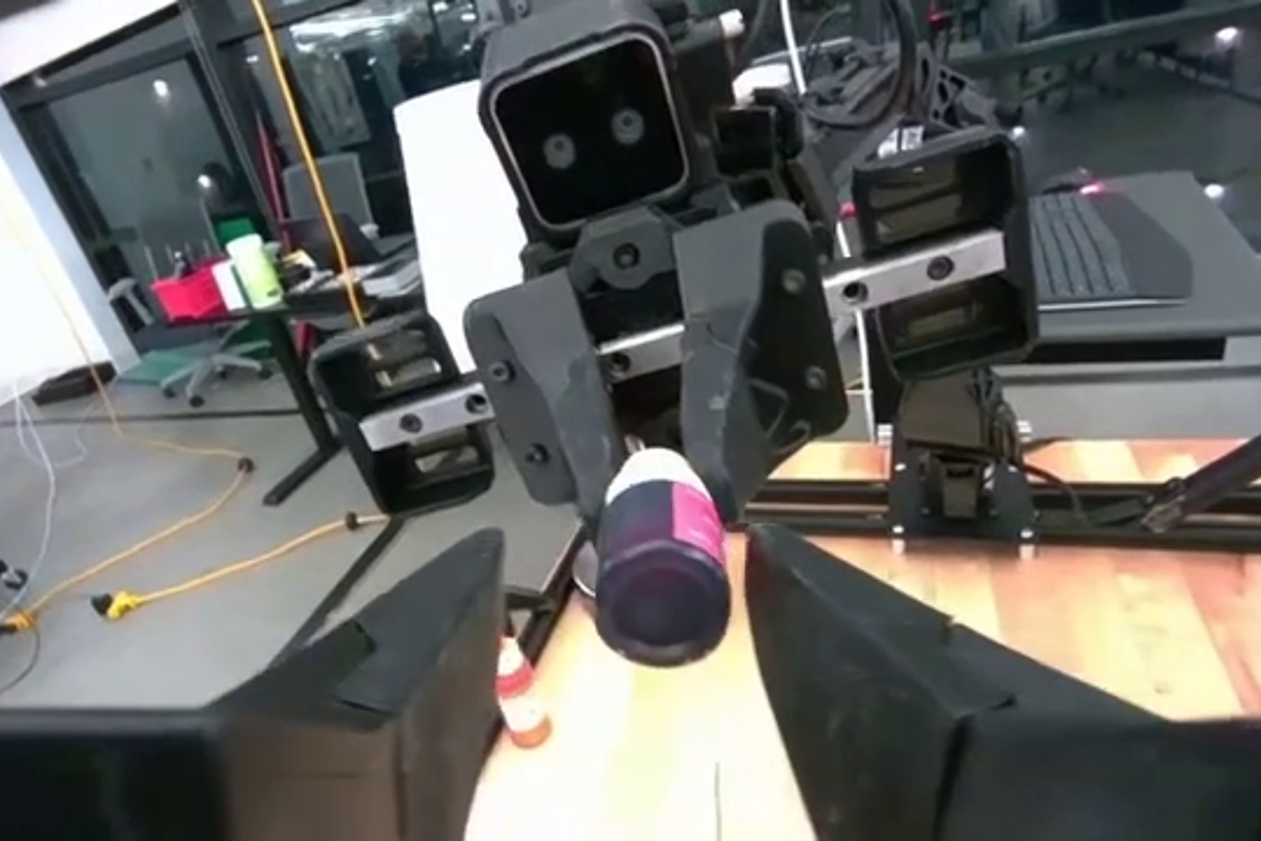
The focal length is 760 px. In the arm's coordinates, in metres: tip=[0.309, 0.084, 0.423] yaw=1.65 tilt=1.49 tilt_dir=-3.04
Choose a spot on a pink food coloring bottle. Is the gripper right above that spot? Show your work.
Pink food coloring bottle: at (657, 561)
Spot straight below the gripper: (635, 559)
Gap right in the image ≈ 0.003 m
Gap up in the image ≈ -0.008 m
Image right, in the arm's axes = (cos(yaw), sin(yaw)) = (cos(1.65), sin(1.65)) = (-0.079, 0.997)
Image up, in the arm's axes = (-sin(yaw), cos(yaw)) = (-0.997, -0.079)
Move = gap right × image right + gap up × image up = 0.003 × (-0.079, 0.997) + (-0.008) × (-0.997, -0.079) = (0.008, 0.004) m
Target = tip + move = (0.309, 0.084) + (0.008, 0.004) = (0.317, 0.088) m
Length of the move = √(0.008² + 0.004²) = 0.009 m
Lined up (within 0.02 m)? 0.009 < 0.02, so yes
